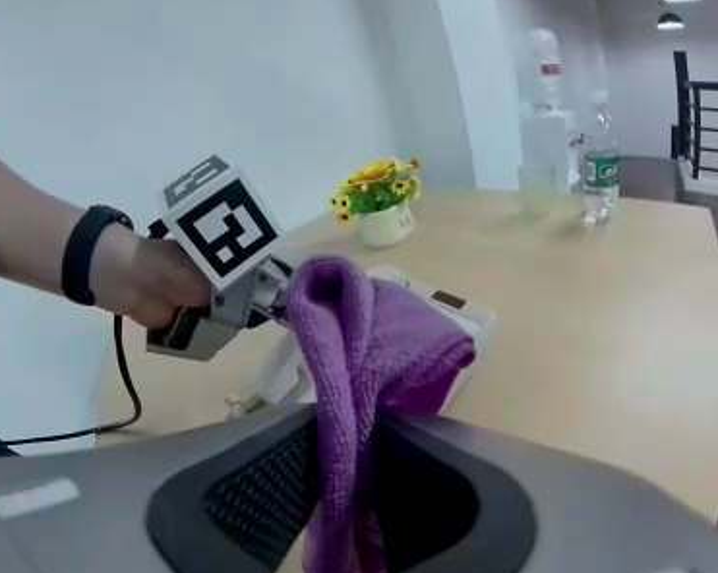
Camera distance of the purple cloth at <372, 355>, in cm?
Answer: 10.2
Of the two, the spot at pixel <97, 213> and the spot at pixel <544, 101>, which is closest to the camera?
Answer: spot at pixel <97, 213>
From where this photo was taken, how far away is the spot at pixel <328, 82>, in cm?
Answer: 89.2
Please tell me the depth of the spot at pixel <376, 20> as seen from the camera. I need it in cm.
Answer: 93.3
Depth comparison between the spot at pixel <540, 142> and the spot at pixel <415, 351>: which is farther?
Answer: spot at pixel <540, 142>
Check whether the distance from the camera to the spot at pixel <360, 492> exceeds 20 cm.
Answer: no
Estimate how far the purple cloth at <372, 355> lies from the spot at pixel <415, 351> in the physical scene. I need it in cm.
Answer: 1.6
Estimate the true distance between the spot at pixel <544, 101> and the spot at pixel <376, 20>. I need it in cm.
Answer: 106.6
